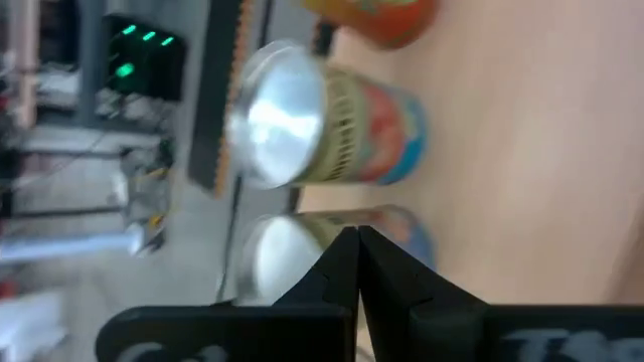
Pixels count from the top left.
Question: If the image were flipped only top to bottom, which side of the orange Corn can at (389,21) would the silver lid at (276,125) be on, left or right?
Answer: left

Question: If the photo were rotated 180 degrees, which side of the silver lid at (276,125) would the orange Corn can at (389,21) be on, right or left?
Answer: left

